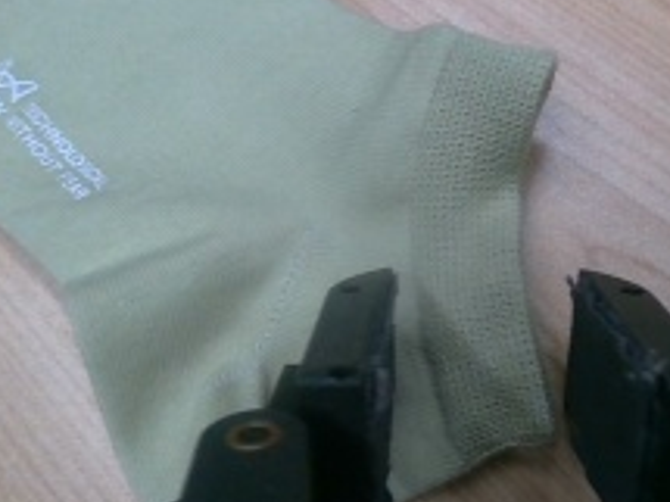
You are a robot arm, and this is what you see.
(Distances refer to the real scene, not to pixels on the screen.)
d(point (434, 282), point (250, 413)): 0.047 m
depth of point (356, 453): 0.072 m
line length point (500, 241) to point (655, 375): 0.046 m
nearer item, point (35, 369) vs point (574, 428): point (574, 428)
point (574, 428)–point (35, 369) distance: 0.095 m
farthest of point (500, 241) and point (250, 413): point (500, 241)
